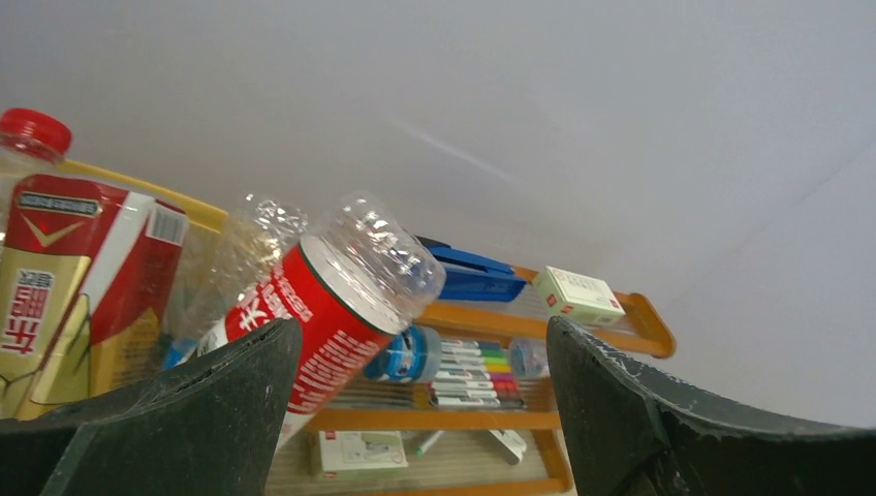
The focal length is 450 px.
How much more forward travel do the fingers need to be level with the red label at (320, 300)?
Answer:
1.0 in.
how much to nudge the hand left or right for the red label at (320, 300)
Answer:
Left 1.7 in.
